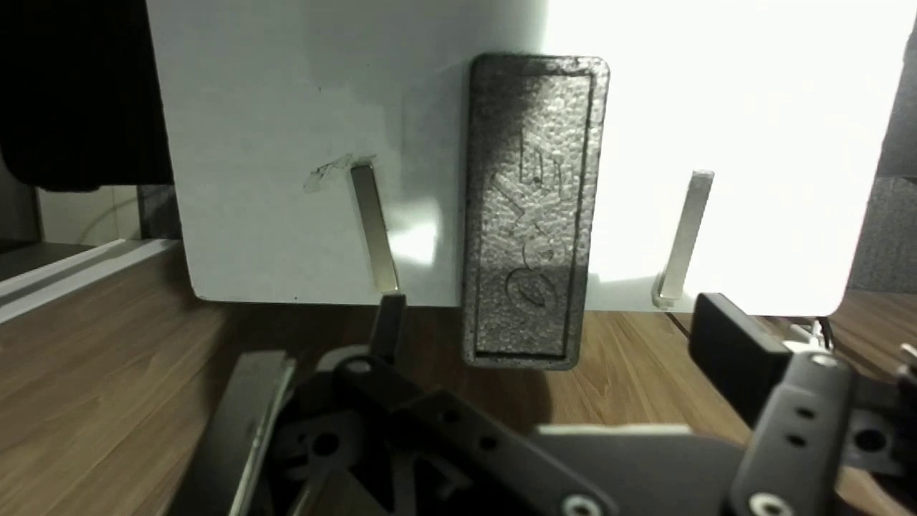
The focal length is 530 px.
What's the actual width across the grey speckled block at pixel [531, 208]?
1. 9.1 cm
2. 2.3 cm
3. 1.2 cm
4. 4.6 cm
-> 4
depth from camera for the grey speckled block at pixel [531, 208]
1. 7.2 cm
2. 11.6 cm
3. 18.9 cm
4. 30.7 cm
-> 3
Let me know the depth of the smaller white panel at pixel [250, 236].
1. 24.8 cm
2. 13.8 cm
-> 1
